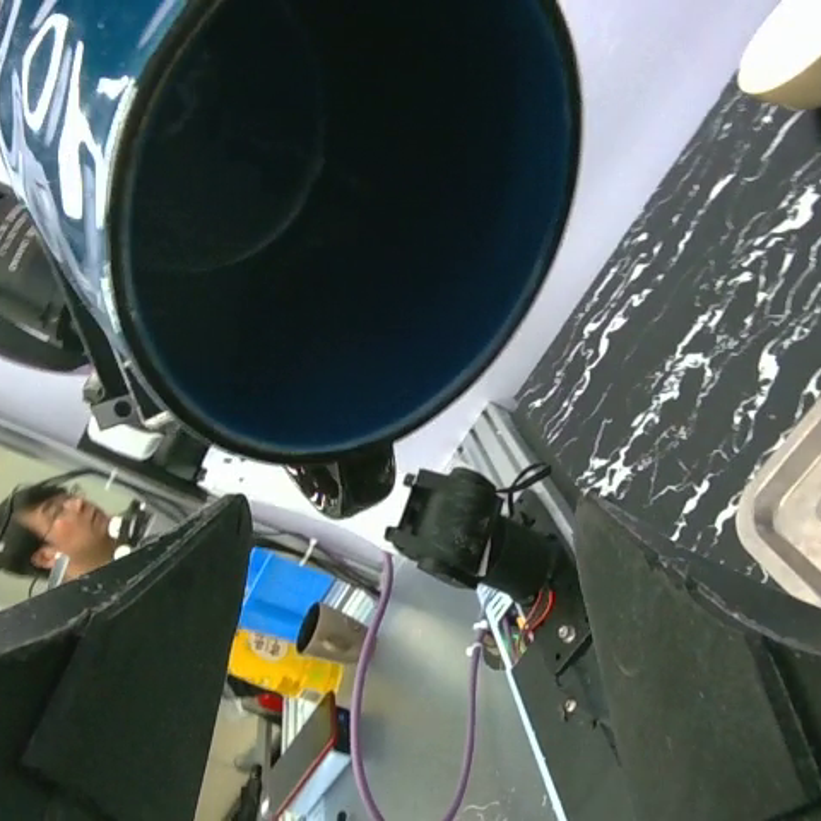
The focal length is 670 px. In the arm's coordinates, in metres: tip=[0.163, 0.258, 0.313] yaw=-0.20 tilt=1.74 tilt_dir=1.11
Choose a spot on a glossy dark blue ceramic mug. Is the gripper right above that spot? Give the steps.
Glossy dark blue ceramic mug: pixel (300, 200)
Going straight down, the gripper lands at: (411, 505)
Offset right in the image ≈ 0.028 m (measured in the arm's xy plane; from this camera angle, the point appears left of the landing spot)
Offset up in the image ≈ 0.059 m
Image right, in the arm's axes = (cos(yaw), sin(yaw)) = (cos(-0.20), sin(-0.20)) = (0.980, -0.199)
Image up, in the arm's axes = (-sin(yaw), cos(yaw)) = (0.199, 0.980)
Move = offset right * image right + offset up * image up = 0.028 * (0.980, -0.199) + 0.059 * (0.199, 0.980) = (0.039, 0.052) m
Target = tip + move = (0.163, 0.258) + (0.039, 0.052) = (0.202, 0.310) m
Length of the move = sqrt(0.039^2 + 0.052^2) = 0.065 m
Lined up (within 0.02 m)? 0.065 >= 0.02, so no
